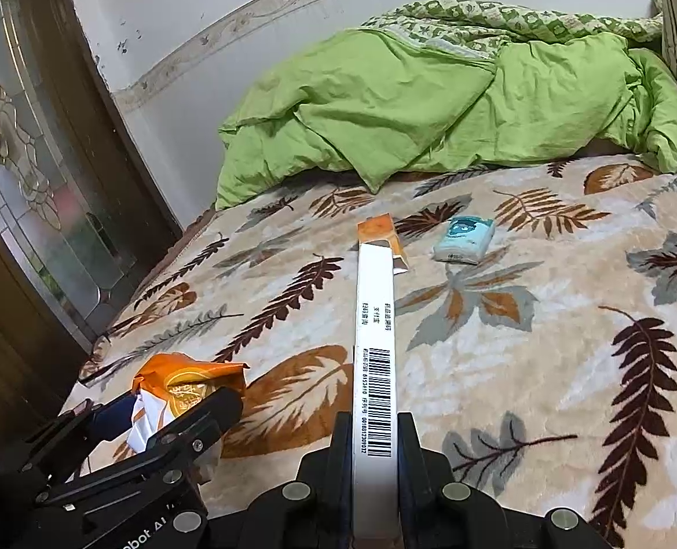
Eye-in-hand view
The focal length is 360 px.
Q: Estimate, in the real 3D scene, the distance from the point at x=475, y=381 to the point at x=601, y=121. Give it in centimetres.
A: That's roughly 56.8 centimetres.
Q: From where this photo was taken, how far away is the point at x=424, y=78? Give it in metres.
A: Roughly 0.586 metres from the viewpoint.
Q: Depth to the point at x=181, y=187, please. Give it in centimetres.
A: Approximately 122.1 centimetres.
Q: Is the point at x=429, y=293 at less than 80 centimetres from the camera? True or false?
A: true
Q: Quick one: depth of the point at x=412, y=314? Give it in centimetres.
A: 33.7 centimetres.
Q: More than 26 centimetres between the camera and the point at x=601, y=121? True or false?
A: true
